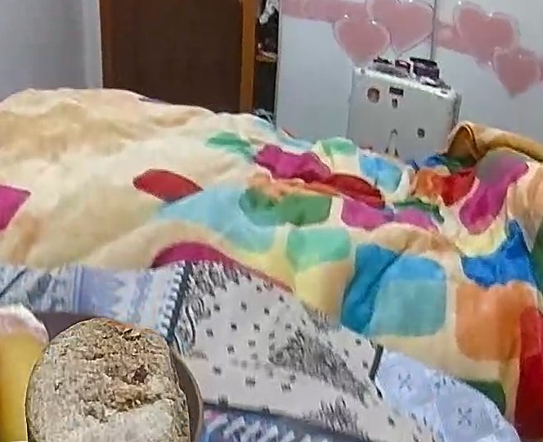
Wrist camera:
Depth comparison between the point at 425,169 and the point at 186,47: which is farther? Tell me briefly. Farther: the point at 186,47
Depth of the point at 308,152 from the viewer, in centimeters? Tell me briefly. 101.4 cm, roughly.
Check which of the point at 445,363 and the point at 281,411 is farther from the camera. Tell me briefly. The point at 445,363.
How far into the scene is the point at 338,319, counting from the camera, in centimeters? Tell me briefly. Looks like 51.2 cm.
